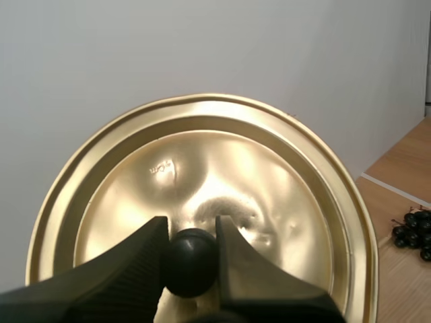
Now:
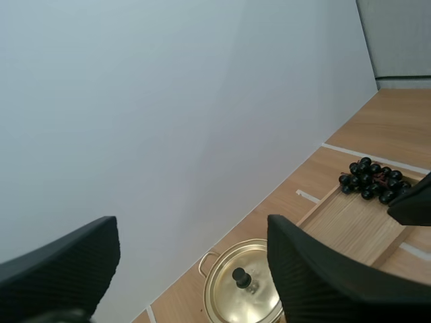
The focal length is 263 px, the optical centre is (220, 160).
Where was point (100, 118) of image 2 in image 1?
hidden
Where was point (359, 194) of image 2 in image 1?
[416, 251]
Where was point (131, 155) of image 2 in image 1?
hidden
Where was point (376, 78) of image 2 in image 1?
[426, 102]
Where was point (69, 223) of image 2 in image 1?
hidden
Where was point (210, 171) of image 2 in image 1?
hidden
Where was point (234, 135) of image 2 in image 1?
hidden
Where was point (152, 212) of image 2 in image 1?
hidden
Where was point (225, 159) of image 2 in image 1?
hidden
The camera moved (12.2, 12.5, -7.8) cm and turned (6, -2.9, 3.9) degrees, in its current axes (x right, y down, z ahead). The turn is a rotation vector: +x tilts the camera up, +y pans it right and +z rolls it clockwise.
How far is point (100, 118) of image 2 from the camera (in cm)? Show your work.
In image 1: hidden, so can't triangulate
Depth ≈ 45.4 cm
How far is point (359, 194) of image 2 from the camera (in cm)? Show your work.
In image 1: (416, 251)
Lens distortion: small
Corrected for the turn = (416, 251) rotated by (-6, 2.9, -3.9) degrees = (454, 272)
Disparity in x = 454 - 359 = 95 px
Pixels from centre = 454 - 220 = 234 px
Depth = (focal length * move right - pixels from centre * move ahead) / disparity = (263 * 12.2 - 234 * (-7.8)) / 95 = (3208.6 - (-1825.2)) / 95 = 5033.8 / 95 = 53.0 cm
